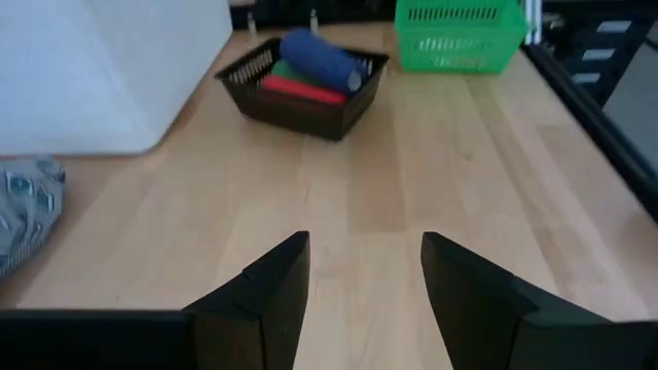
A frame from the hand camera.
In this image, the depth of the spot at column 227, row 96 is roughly 0.42 m.
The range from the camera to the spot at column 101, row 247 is 0.26 m.
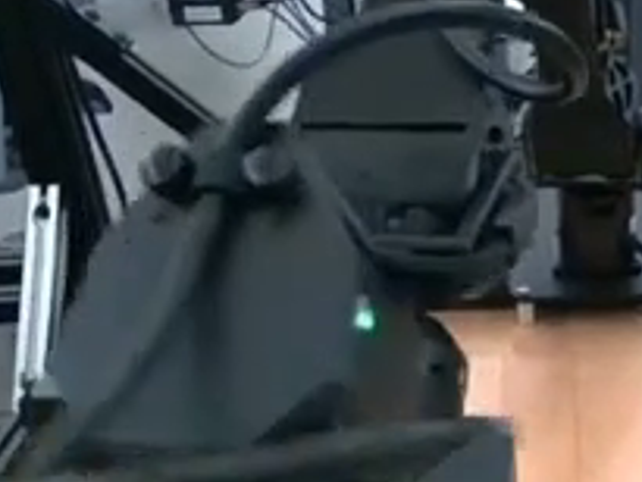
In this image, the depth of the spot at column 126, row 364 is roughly 0.23 m.
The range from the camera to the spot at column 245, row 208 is 0.24 m.
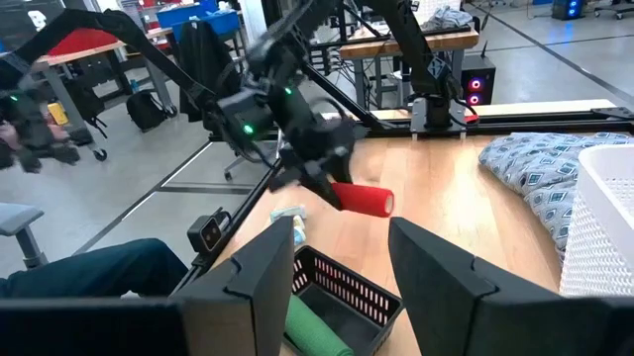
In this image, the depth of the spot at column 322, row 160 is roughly 0.49 m.
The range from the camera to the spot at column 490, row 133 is 0.73 m.
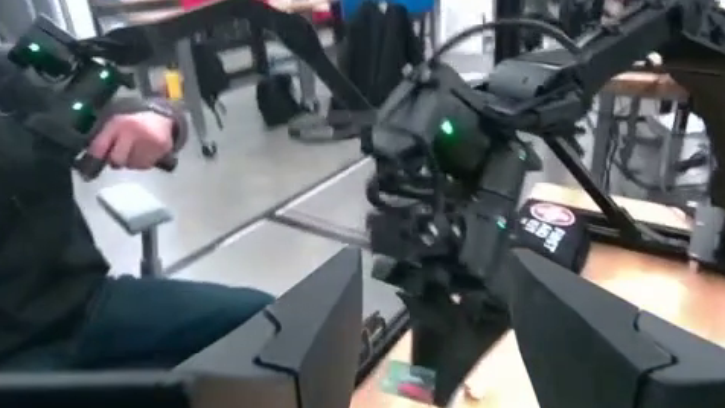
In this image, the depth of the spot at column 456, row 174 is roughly 0.37 m.
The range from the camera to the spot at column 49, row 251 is 0.92 m.
